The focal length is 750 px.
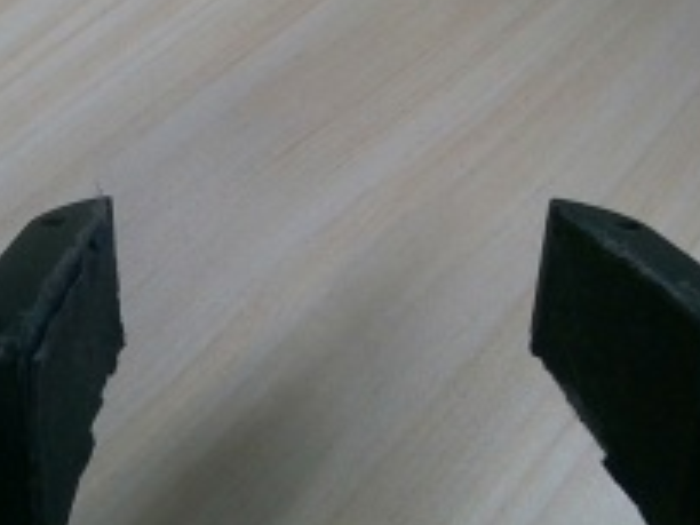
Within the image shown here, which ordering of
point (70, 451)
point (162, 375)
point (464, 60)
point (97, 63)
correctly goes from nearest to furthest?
1. point (70, 451)
2. point (162, 375)
3. point (97, 63)
4. point (464, 60)

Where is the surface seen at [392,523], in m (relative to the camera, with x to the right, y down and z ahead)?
(0.007, 0.047, 0.141)

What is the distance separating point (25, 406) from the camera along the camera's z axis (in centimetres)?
6.8

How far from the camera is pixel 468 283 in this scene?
0.163 metres

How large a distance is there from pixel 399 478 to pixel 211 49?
103 mm

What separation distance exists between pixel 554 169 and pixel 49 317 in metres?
0.134

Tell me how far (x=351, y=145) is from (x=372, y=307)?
3.8 cm

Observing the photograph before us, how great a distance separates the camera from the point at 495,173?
0.574ft

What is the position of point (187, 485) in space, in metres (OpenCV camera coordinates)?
(-0.030, 0.040, 0.135)

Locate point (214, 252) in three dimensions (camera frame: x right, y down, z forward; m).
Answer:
(-0.028, -0.002, 0.153)

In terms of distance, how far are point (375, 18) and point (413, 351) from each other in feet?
0.278

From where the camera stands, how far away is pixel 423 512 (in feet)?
0.470

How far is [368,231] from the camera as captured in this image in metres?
0.162

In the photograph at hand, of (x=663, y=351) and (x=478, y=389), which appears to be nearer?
(x=663, y=351)

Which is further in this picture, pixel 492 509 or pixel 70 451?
pixel 492 509

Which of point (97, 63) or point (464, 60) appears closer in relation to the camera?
point (97, 63)

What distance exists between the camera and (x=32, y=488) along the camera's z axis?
69 mm

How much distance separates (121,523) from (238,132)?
84 mm

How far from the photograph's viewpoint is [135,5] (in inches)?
6.76

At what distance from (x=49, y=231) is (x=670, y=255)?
72mm

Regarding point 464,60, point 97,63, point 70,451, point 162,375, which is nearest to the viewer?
point 70,451

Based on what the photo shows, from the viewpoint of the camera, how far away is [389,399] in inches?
5.90

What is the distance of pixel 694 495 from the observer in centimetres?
7.8
